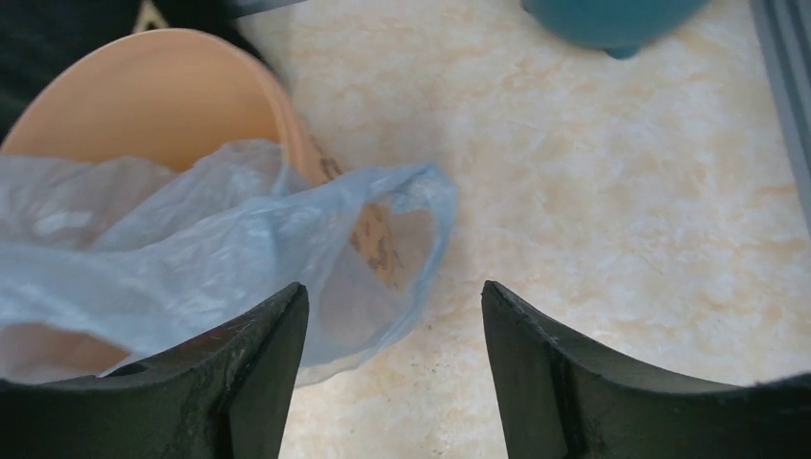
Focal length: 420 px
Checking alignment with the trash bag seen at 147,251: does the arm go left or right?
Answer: left
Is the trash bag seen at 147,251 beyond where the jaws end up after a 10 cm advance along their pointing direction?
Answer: no
